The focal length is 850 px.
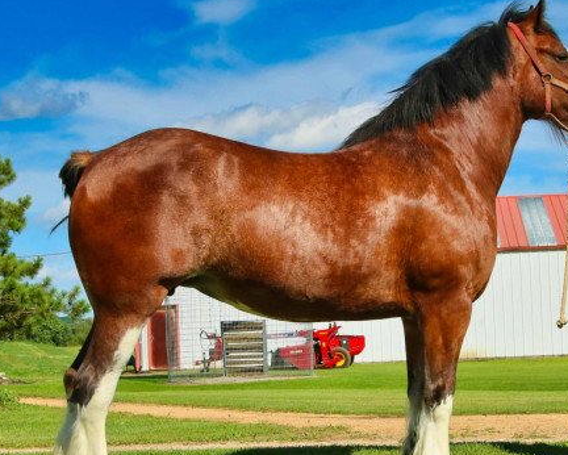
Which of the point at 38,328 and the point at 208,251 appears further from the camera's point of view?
the point at 38,328

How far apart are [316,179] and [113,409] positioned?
9.82m

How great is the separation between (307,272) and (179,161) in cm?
93

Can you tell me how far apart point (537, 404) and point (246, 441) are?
16.3 feet

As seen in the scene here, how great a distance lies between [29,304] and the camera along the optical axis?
21.5m

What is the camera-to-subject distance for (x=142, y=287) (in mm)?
4583

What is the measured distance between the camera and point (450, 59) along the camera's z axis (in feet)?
17.9

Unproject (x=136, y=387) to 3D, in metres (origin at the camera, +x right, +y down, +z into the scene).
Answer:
(-3.61, 3.90, 20.88)

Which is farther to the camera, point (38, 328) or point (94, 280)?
point (38, 328)

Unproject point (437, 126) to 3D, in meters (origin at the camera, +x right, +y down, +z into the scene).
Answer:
(0.96, -0.63, 5.30)

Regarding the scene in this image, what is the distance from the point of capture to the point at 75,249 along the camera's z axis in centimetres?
474

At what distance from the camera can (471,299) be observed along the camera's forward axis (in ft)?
16.2

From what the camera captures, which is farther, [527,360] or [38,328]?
[527,360]

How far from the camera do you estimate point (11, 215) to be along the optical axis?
74.6 ft

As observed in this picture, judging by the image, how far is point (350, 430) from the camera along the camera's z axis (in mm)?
9320

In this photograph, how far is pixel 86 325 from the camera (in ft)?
129

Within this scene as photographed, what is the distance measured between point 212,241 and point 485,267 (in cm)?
163

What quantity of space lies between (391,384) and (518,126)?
47.0 ft

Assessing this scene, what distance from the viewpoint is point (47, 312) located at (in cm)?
2151

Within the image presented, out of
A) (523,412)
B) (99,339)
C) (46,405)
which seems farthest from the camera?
(46,405)

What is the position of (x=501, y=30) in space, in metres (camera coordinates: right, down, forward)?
(1.40, -1.27, 5.47)

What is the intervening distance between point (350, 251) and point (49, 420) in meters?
8.31

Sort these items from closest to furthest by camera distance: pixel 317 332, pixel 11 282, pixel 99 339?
pixel 99 339
pixel 11 282
pixel 317 332
